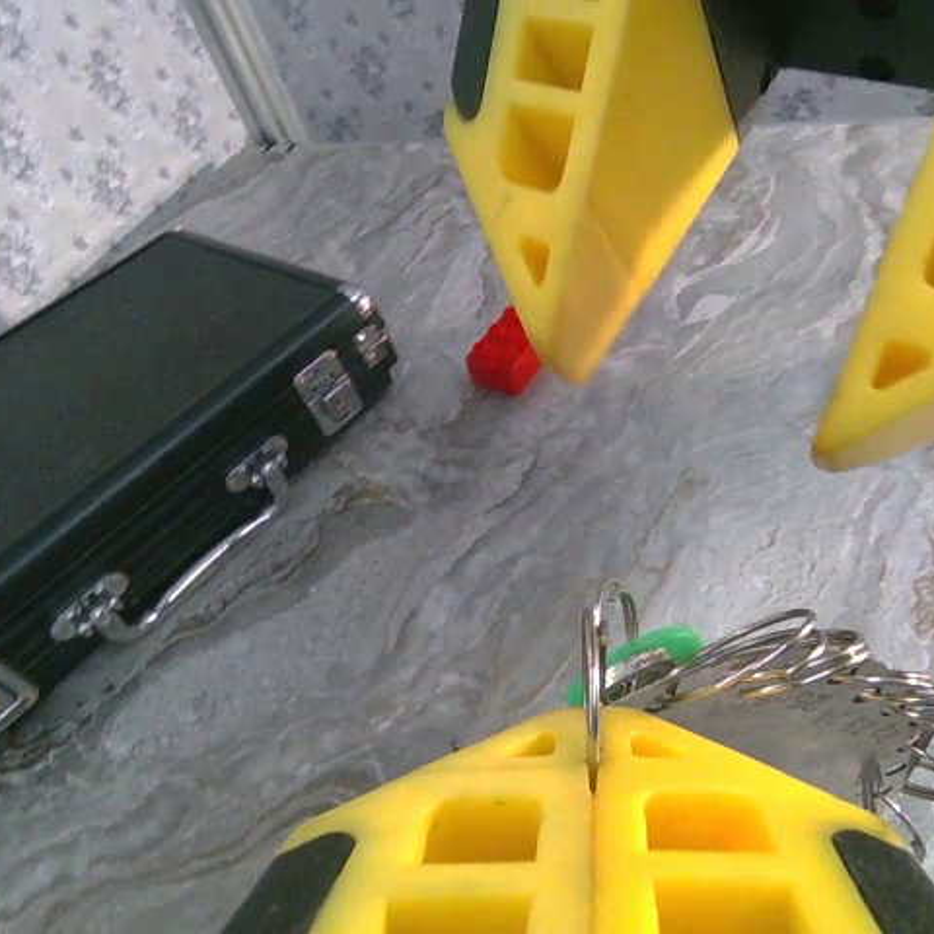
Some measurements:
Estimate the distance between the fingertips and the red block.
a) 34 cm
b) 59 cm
a

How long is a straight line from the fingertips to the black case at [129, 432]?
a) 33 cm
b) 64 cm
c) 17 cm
a

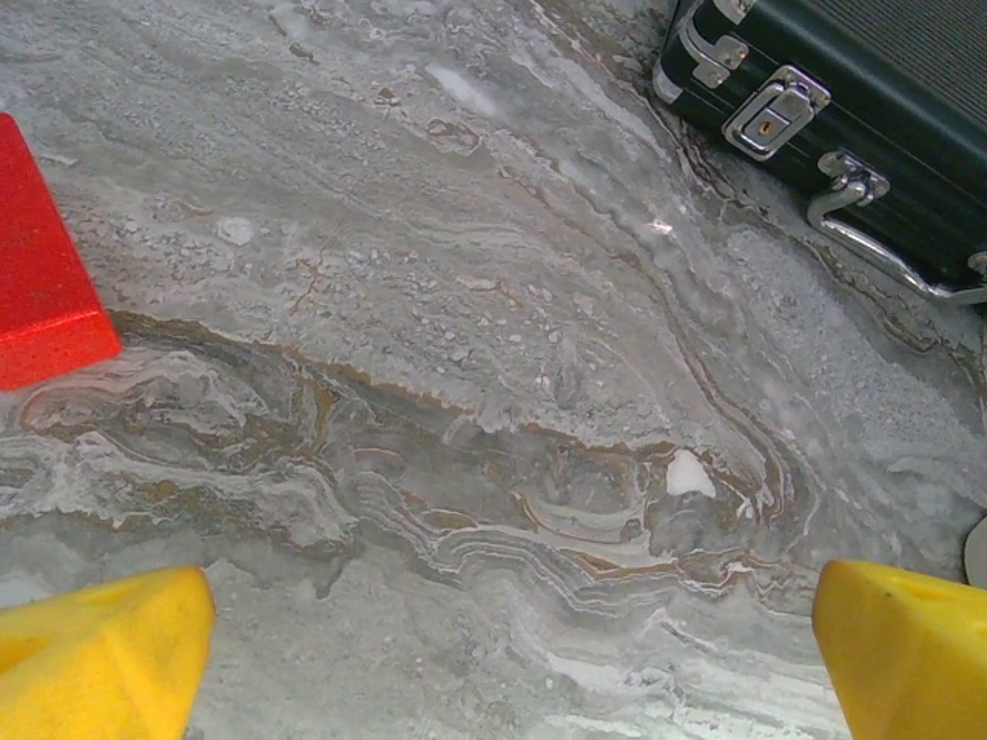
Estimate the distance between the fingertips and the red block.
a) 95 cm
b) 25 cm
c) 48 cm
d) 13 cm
d

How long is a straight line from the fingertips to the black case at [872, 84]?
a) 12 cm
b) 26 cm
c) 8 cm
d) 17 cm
b

